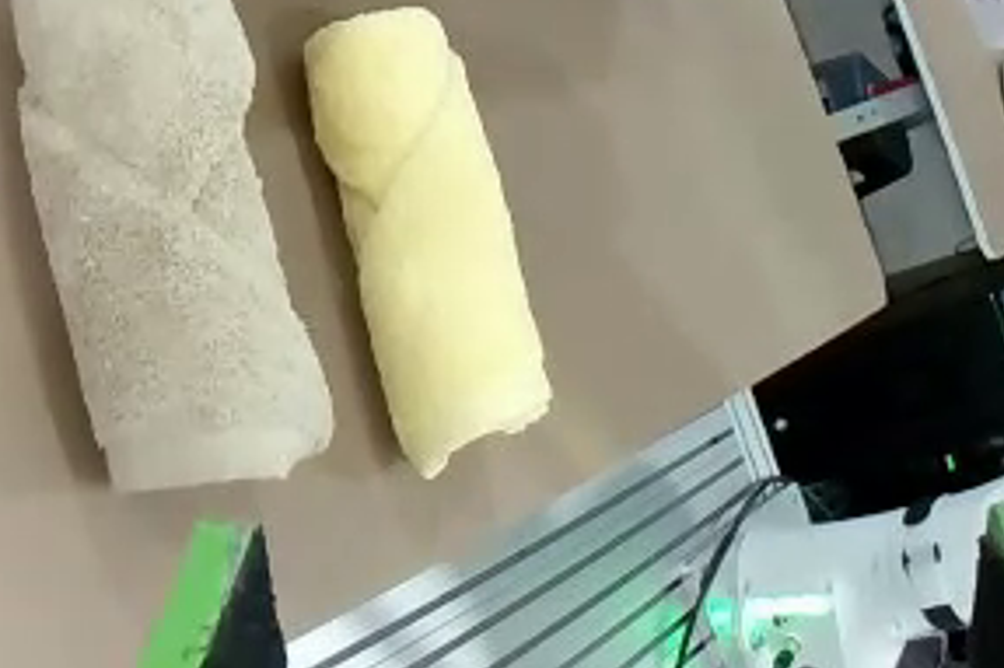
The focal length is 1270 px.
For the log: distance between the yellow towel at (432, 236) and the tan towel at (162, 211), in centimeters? 17.0 cm.
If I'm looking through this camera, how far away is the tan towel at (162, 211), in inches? 16.9 in.
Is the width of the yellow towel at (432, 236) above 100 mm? No.
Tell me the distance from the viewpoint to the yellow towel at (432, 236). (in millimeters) 580 mm.
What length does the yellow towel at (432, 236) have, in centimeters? 20.5 cm.
